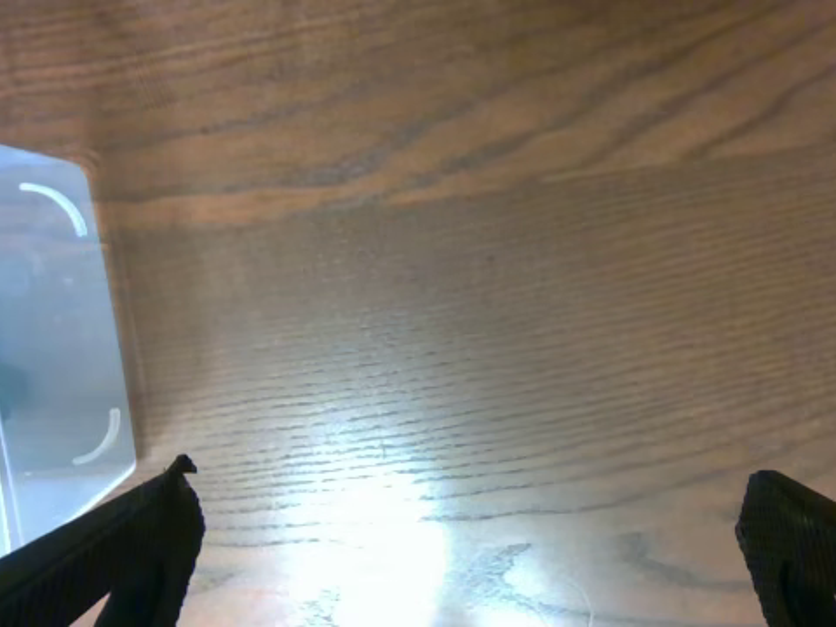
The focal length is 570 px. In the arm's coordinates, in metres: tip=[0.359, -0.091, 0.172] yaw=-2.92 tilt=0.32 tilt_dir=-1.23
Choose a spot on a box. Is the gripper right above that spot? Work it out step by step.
Box: pixel (30, 455)
Going straight down, the gripper lands at: (482, 340)
Gap right in the image ≈ -0.243 m
Gap up in the image ≈ -0.066 m
Image right, in the arm's axes = (cos(yaw), sin(yaw)) = (cos(-2.92), sin(-2.92)) = (-0.976, -0.220)
Image up, in the arm's axes = (-sin(yaw), cos(yaw)) = (0.220, -0.976)
Move = gap right * image right + gap up * image up = -0.243 * (-0.976, -0.220) + (-0.066) * (0.220, -0.976) = (0.223, 0.118) m
New position = tip + move = (0.359, -0.091) + (0.223, 0.118) = (0.582, 0.027) m
Length of the move = sqrt(0.223^2 + 0.118^2) = 0.252 m
Lined up (within 0.02 m)? 0.252 >= 0.02, so no
